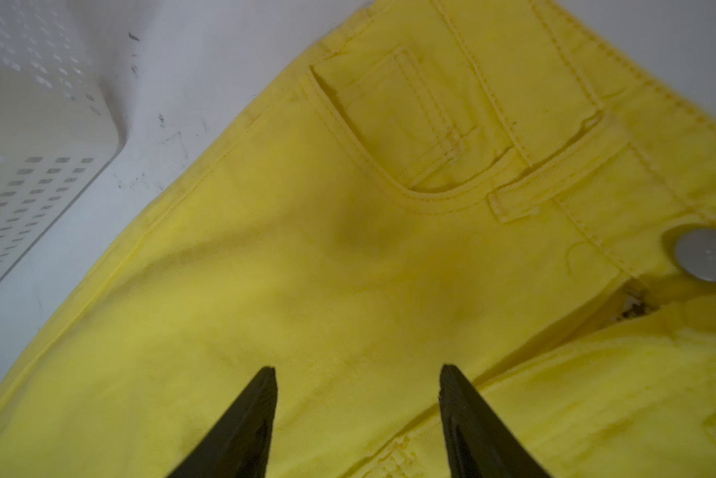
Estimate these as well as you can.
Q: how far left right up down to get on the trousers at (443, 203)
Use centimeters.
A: Right by 4.2 cm; up by 3.8 cm.
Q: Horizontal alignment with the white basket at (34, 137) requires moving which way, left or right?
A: Left.
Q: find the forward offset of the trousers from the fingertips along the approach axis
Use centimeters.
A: About 6.1 cm.
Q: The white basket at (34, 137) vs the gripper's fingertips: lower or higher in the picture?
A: Higher.
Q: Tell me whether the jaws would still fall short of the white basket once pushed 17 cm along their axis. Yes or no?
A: No.
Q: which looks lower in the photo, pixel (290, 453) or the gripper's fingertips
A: Pixel (290, 453).
